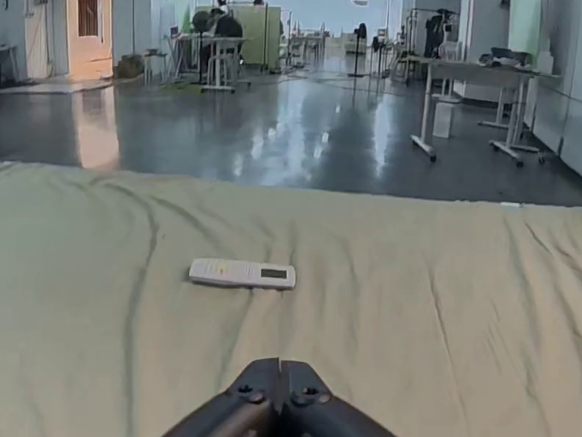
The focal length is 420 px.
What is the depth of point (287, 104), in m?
4.72
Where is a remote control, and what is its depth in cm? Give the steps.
Location: (220, 273)
Endpoints: (190, 269), (295, 279)
Apparent size = sqrt((295 - 190)^2 + (279 - 269)^2) = 105 px
Physical size: about 15.8 cm
Depth = focal length * physical size / apparent size = 420 * 15.8 / 105 = 63.2 cm
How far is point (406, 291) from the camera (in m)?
0.59
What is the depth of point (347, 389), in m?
0.41
